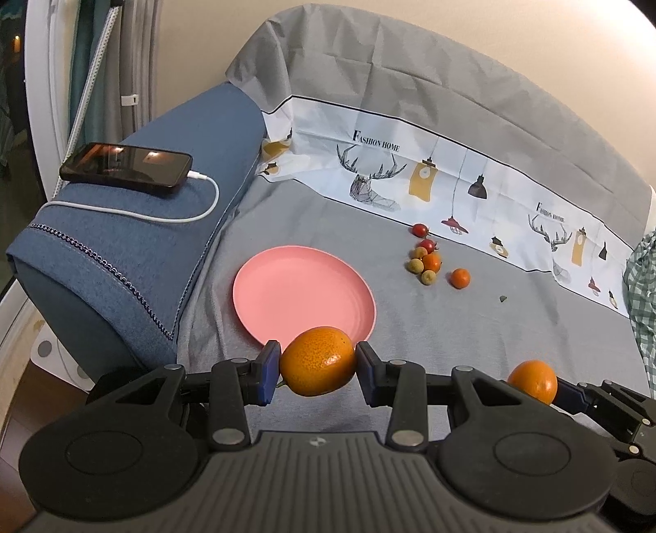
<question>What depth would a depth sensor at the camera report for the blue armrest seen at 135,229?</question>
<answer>Looks like 25.6 cm.</answer>
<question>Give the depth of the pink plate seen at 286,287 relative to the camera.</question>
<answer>Maybe 44.0 cm.</answer>
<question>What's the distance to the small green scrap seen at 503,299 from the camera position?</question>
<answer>I'd say 56.0 cm.</answer>
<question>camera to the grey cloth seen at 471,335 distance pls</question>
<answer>The camera is 47.1 cm from the grey cloth seen at 471,335.</answer>
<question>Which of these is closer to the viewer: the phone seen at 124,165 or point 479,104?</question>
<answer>The phone seen at 124,165 is closest.</answer>
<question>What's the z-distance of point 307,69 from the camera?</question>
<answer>Roughly 60.4 cm from the viewpoint.</answer>
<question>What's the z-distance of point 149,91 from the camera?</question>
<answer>Estimated at 78.3 cm.</answer>
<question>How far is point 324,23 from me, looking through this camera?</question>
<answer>Somewhere near 55.4 cm.</answer>
